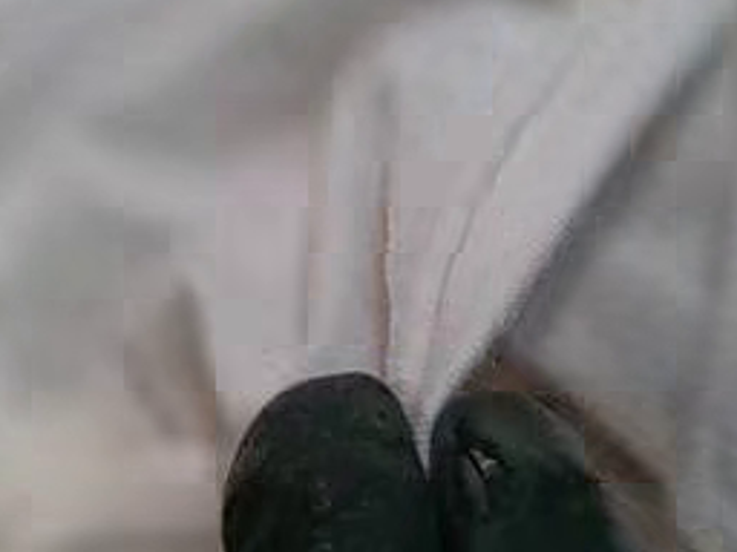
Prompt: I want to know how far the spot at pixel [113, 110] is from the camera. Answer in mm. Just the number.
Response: 166

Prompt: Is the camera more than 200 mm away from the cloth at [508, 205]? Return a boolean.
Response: False

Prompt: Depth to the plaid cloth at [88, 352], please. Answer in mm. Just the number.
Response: No plaid cloth in view.

